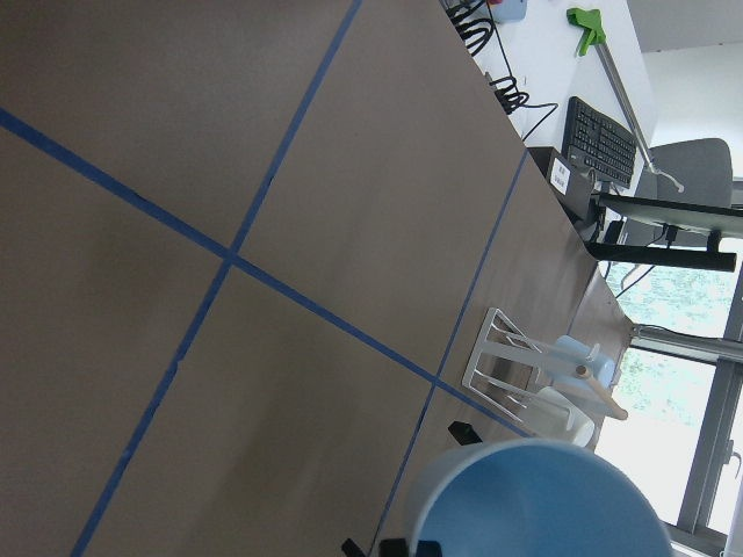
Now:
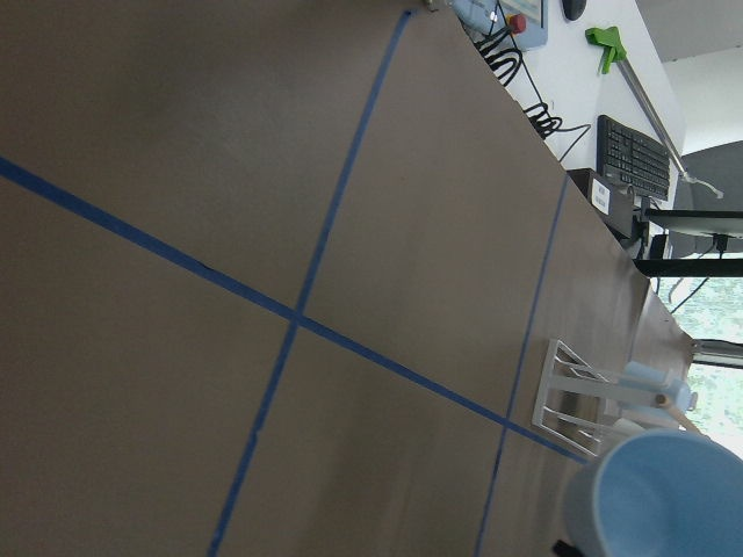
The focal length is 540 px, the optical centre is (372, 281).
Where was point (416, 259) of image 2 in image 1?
[360, 215]
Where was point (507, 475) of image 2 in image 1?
[432, 430]
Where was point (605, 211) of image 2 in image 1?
[562, 191]
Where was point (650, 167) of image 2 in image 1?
[616, 154]
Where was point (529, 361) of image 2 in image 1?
[466, 326]
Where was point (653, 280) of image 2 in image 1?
[602, 263]
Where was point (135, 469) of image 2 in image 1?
[55, 383]
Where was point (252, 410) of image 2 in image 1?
[179, 341]
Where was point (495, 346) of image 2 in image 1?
[432, 308]
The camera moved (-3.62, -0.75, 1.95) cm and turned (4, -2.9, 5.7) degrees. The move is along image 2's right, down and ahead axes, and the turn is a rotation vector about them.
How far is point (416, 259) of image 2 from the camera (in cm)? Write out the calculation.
Match in image 1: (360, 215)
Lens distortion: small
Corrected for the turn = (360, 215) rotated by (-4, 2.9, -5.7) degrees = (383, 253)
Disparity in x = 383 - 416 = -33 px
Pixels from centre = 383 - 372 = 11 px
Depth = (focal length * move right - pixels from centre * move ahead) / disparity = (540 * (-3.62) - 11 * 1.95) / (-33) = (-1954.8 - 21.45) / (-33) = -1976.25 / (-33) = 59.9 cm
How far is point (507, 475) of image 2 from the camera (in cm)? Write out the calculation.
Match in image 1: (432, 430)
Lens distortion: small
Corrected for the turn = (432, 430) rotated by (-4, 2.9, -5.7) degrees = (478, 464)
Disparity in x = 478 - 507 = -29 px
Pixels from centre = 478 - 372 = 106 px
Depth = (focal length * move right - pixels from centre * move ahead) / disparity = (540 * (-3.62) - 106 * 1.95) / (-29) = (-1954.8 - 206.7) / (-29) = -2161.5 / (-29) = 74.5 cm
